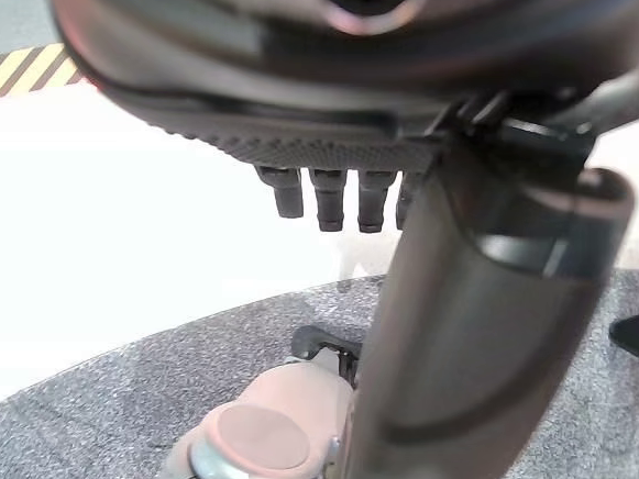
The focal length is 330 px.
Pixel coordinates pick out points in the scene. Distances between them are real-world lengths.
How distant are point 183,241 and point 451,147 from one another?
20.98 inches

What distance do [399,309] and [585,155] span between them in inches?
1.64

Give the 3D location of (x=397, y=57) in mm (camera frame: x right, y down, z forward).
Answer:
(11, -24, 46)

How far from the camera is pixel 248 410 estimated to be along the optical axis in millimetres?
210

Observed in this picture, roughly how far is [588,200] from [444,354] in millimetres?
34

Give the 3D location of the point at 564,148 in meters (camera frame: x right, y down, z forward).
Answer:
(0.040, -0.015, 0.052)

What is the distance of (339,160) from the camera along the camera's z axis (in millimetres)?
80

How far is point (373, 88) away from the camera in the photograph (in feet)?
0.162

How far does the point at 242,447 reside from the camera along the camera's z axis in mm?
186

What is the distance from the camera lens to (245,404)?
0.216m

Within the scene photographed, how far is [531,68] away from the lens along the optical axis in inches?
1.75

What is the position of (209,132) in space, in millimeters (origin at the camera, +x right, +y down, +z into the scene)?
(-20, -20, 65)

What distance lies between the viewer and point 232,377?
0.510 metres

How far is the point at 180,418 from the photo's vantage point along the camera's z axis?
50.2 centimetres

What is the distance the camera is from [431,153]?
66mm

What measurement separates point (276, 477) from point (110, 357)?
17.59 inches

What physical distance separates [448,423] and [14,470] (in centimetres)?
70.3

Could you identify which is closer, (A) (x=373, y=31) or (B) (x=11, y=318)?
(A) (x=373, y=31)

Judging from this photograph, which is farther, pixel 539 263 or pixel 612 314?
pixel 612 314

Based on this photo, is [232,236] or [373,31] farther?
[232,236]

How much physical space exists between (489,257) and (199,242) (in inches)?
20.91
